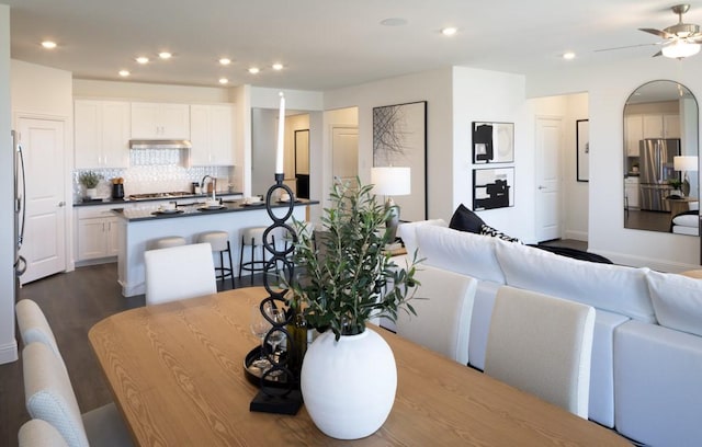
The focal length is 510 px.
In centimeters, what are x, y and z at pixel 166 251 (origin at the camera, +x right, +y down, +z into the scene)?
(-101, 15, 280)

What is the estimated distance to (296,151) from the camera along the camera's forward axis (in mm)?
11227

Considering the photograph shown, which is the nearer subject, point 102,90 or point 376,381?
point 376,381

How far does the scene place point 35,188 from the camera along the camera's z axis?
6191 mm

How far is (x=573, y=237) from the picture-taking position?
9.22 metres

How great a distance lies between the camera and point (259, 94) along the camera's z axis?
8664 millimetres

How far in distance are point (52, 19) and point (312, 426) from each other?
4595 mm

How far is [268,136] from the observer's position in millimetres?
11125

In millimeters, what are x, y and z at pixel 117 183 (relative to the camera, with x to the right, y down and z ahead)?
(-3456, -594, 7594)

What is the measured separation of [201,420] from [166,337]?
725mm

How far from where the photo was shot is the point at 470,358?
3.42m

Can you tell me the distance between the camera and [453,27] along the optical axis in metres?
4.86

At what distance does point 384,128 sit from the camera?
7.91 meters

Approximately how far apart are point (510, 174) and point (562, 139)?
2.11 meters

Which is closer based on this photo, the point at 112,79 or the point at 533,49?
the point at 533,49

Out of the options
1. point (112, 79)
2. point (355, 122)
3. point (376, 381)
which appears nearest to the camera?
point (376, 381)

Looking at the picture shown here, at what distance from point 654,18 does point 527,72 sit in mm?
2940

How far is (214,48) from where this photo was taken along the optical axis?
571 centimetres

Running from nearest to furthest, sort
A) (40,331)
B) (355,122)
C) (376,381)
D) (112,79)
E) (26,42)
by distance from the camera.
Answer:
(376,381), (40,331), (26,42), (112,79), (355,122)

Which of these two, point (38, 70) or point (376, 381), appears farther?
point (38, 70)

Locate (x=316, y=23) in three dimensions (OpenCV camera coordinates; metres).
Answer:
(-0.32, -1.84, 4.70)

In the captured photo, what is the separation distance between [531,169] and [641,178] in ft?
5.39

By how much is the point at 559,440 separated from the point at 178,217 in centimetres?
516
